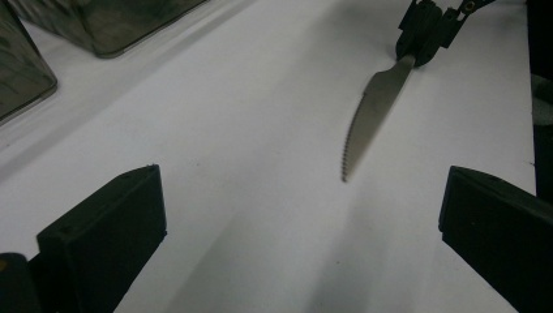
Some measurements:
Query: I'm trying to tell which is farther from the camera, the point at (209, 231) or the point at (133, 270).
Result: the point at (209, 231)
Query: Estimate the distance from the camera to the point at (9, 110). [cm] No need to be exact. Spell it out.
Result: fifteen centimetres
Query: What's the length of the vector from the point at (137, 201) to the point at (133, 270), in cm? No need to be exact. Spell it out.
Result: two centimetres
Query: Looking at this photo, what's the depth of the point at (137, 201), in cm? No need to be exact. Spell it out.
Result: seven centimetres
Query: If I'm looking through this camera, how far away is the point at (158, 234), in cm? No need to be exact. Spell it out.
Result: eight centimetres
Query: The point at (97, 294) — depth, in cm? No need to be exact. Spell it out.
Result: six centimetres
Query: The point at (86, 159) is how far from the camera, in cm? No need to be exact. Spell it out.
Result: fourteen centimetres
